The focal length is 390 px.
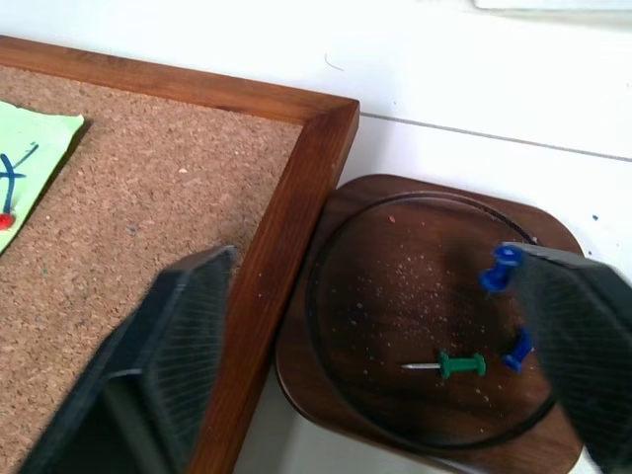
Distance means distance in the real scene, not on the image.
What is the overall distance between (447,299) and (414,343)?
1.9 cm

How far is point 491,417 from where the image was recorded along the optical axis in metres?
0.109

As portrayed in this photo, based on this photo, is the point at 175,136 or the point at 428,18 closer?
the point at 175,136

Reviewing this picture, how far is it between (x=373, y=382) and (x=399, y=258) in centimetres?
4.1

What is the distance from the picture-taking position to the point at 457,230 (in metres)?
0.136

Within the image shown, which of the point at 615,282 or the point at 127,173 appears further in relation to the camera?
the point at 127,173

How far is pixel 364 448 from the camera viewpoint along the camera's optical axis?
0.114 m

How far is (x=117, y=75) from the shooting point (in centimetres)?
18.1

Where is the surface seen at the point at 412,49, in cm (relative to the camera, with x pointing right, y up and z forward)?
(5.4, 9.9, 20.4)

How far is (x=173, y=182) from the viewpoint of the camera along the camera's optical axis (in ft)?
0.496

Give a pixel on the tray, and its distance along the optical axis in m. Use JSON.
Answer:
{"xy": [395, 434], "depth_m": 0.108}

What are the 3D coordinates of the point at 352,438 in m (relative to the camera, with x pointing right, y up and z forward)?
(0.012, -0.058, 0.110)

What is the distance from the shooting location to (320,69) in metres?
0.198

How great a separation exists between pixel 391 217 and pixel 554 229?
60mm

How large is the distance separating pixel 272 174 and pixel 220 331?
0.080 m

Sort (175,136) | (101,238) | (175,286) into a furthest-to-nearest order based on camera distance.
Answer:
(175,136)
(101,238)
(175,286)

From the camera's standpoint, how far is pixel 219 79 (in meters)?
0.176

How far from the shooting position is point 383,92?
0.621 feet
